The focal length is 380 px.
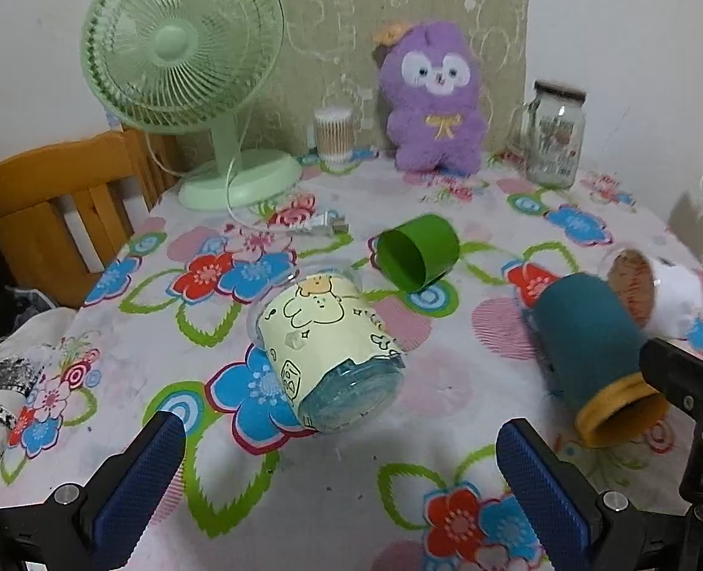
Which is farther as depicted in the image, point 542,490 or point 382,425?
point 382,425

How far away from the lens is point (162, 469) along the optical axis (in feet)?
0.281

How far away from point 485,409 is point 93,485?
205 millimetres

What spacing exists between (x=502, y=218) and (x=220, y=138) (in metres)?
0.356

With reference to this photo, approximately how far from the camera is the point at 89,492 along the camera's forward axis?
5.9 cm

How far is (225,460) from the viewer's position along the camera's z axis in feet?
0.622

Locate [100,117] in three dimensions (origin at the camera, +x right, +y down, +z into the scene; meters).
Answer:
(-0.419, -0.293, 0.485)

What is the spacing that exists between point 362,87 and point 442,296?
37.6 centimetres

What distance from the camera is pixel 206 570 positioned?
0.137 metres

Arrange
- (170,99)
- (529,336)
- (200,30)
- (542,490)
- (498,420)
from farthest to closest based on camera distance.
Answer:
(170,99), (200,30), (529,336), (498,420), (542,490)

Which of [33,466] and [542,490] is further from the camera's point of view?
[33,466]

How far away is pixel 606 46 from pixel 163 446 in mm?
746

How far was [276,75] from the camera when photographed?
19.28 inches

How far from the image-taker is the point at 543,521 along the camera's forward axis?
7.2cm

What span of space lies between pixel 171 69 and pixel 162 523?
1.212 ft

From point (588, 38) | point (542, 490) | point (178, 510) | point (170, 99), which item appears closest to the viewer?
point (542, 490)

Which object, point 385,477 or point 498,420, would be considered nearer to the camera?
point 385,477

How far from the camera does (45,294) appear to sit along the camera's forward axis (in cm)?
67.4

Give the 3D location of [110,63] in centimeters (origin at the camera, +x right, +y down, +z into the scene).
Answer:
(-24.2, -23.3, 27.6)

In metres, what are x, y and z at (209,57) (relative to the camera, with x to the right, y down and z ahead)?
(-0.133, -0.222, 0.295)

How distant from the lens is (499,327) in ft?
0.853

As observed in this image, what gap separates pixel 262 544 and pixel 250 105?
0.558 m

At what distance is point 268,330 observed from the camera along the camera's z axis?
19.8 centimetres
